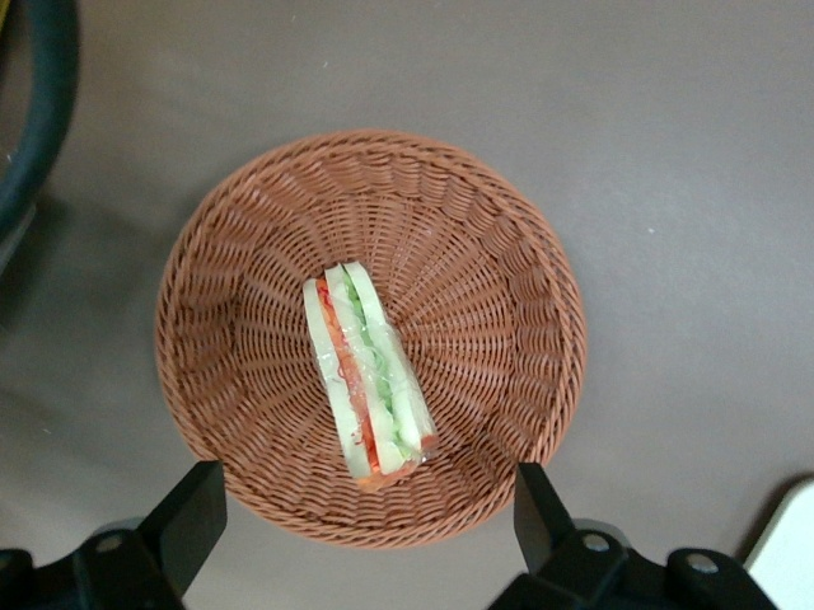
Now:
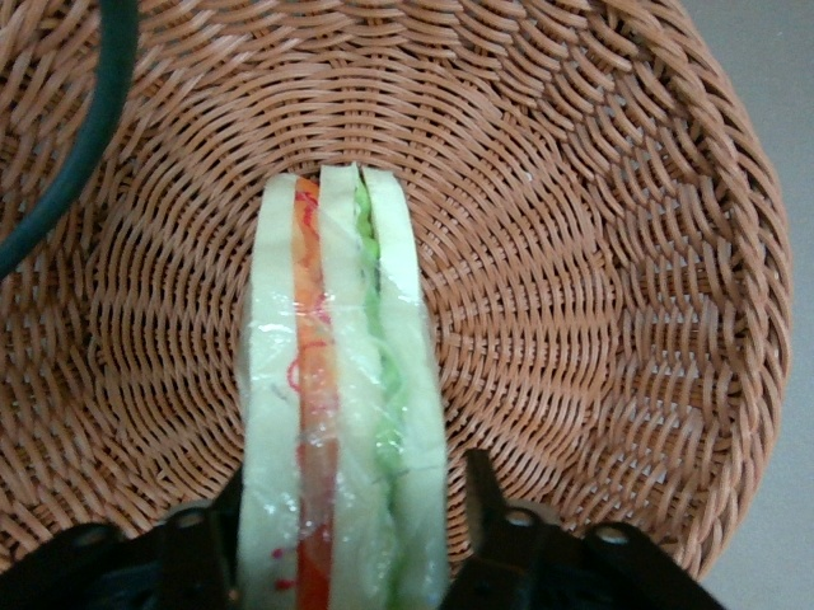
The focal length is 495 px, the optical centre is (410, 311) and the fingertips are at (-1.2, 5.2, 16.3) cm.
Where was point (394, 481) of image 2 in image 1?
[386, 398]
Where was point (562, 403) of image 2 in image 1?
[488, 377]
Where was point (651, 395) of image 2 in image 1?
[530, 371]
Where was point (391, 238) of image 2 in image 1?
[365, 297]
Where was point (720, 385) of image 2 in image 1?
[555, 364]
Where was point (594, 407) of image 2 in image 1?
[505, 379]
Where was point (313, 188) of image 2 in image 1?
[324, 283]
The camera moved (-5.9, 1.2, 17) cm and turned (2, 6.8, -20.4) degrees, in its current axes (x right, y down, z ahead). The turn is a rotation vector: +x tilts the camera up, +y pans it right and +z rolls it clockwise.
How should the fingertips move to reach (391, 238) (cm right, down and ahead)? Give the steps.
Same point in image 1: (365, 297)
Lens distortion: small
Corrected for the turn = (365, 297) rotated by (-2, -6.8, 20.4) degrees = (311, 288)
Shift in x = 311 − 391 = -80 px
Pixels from centre = 311 − 410 = -99 px
Depth = (focal length × move right − pixels from centre × move ahead) / shift = (495 × (-5.9) − (-99) × 17) / (-80) = (-2920.5 − (-1683)) / (-80) = -1237.5 / (-80) = 15.5 cm
Right of the camera = (x − centre x) × depth / focal length = (391 − 410) × 15.5 / 495 = -0.6 cm
Down from the camera = (y − centre y) × depth / focal length = (238 − 311) × 15.5 / 495 = -2.3 cm
From the fingertips = (right, down, depth) − fingertips = (-0.6, -2.3, 15.5) − (-1.2, 5.2, 16.3) = (0.6, -7.5, -0.8) cm
Between the fingers? no
